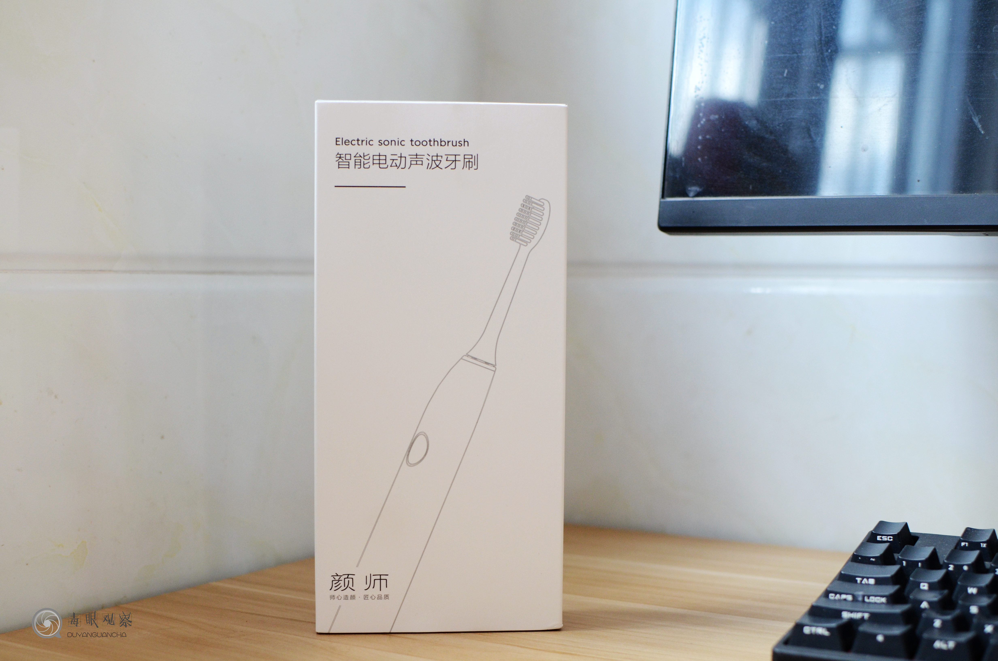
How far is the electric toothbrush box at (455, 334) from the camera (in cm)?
67.4
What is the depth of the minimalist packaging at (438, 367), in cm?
67.4
